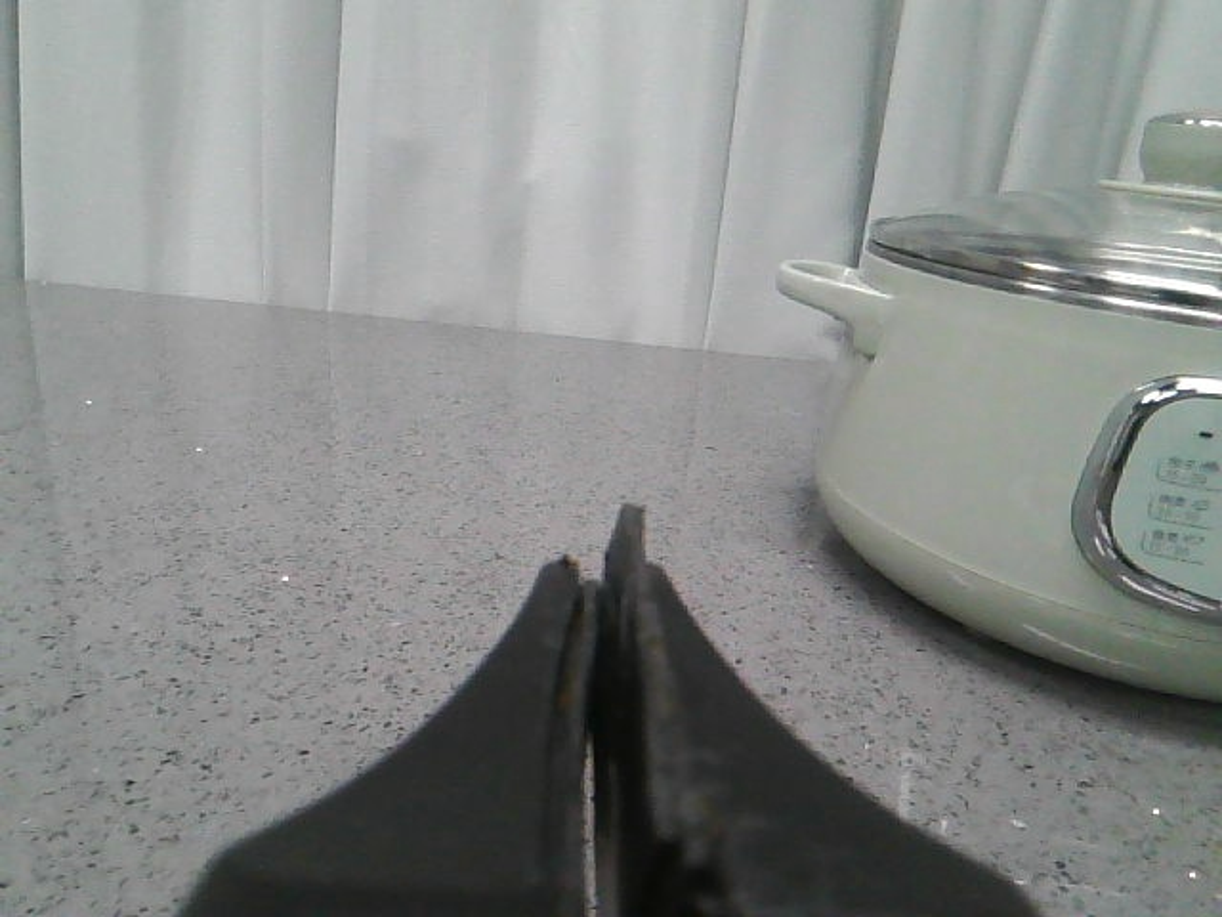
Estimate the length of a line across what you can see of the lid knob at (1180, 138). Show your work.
Actual size ≈ 2.6 cm
Opposite edges: (1180, 113), (1180, 184)
Size in the image = 184 − 113 = 71 px
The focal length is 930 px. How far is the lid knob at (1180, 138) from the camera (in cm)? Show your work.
Depth = focal length × actual size / size in the image = 930 × 2.6 / 71 = 34.1 cm
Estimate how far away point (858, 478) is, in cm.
36.5
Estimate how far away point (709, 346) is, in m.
0.788
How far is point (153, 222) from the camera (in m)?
0.770
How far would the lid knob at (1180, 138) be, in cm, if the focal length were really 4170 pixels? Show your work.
Depth = focal length × actual size / size in the image = 4170 × 2.6 / 71 = 152.7 cm
